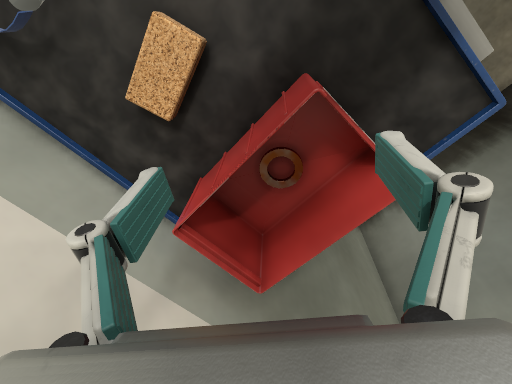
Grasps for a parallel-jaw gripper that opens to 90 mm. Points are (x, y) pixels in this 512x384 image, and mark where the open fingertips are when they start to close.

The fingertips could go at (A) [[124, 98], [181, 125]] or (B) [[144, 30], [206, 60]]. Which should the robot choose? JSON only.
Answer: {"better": "B", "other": "off_balance"}

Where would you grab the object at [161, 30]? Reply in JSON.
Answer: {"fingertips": [[136, 50], [198, 85]]}

